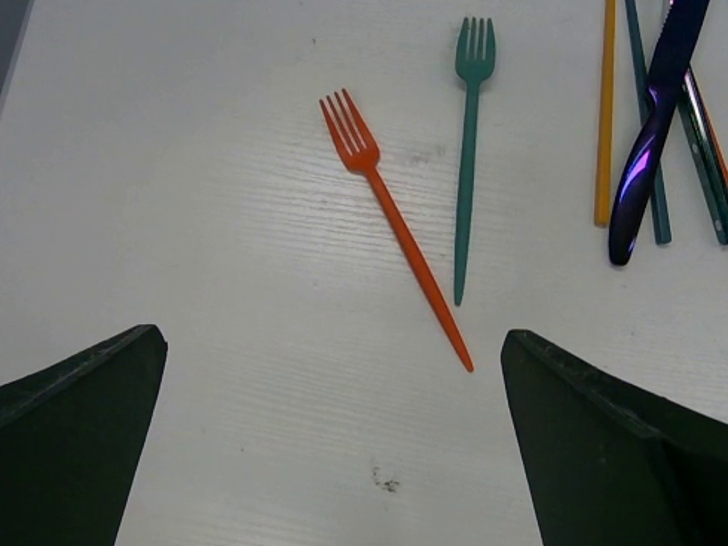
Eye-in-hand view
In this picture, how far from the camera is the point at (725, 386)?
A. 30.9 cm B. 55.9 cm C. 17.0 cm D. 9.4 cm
A
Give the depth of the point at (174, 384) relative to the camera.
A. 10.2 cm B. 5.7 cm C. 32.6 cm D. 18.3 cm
C
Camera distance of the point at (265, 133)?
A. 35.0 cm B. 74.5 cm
A
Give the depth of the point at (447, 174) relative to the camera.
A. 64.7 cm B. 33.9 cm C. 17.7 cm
B
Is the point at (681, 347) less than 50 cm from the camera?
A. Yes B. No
A
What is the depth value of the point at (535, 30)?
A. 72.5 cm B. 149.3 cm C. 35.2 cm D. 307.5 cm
C
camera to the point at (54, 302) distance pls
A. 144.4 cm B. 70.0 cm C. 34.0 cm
C
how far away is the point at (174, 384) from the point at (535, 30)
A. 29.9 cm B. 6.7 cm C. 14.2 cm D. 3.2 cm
A
